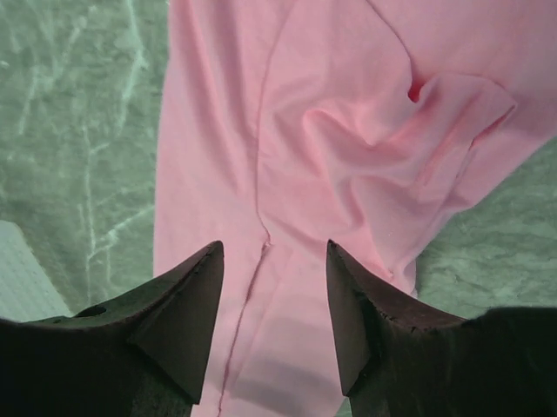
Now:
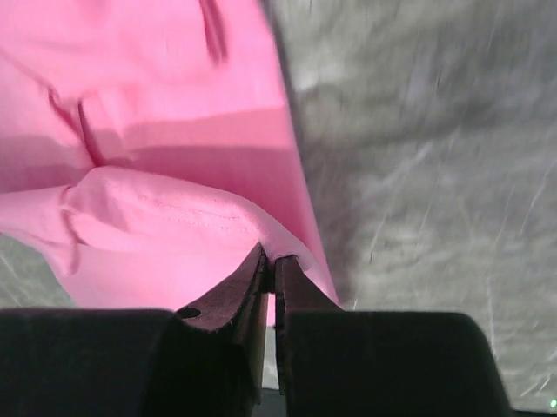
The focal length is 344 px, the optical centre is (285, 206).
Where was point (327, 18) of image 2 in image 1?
[473, 241]
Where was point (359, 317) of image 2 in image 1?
on the gripper
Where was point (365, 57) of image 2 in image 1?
[483, 266]
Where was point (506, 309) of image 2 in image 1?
out of view
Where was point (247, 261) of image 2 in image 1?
on the gripper
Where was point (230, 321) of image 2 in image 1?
on the gripper
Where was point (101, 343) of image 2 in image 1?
on the gripper
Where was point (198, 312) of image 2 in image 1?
on the gripper
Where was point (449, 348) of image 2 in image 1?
on the gripper
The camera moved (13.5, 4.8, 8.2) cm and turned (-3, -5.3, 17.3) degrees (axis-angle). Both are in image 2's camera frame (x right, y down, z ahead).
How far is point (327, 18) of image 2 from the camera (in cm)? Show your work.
Same point in image 1: (473, 241)
Lens distortion: small
With the camera's turn undone = (473, 241) rotated by (3, 5.3, -17.3) degrees = (516, 159)
Disparity in x = 516 - 327 = 189 px
Pixels from centre = 516 - 285 = 231 px
Depth = (focal length * move right - pixels from centre * move ahead) / disparity = (344 * 13.5 - 231 * 8.2) / 189 = (4644 - 1894.2) / 189 = 2749.8 / 189 = 14.5 cm
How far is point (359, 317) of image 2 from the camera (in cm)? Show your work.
Same point in image 1: it moves with the camera, so can't triangulate
Estimated depth ~ 3.3 cm
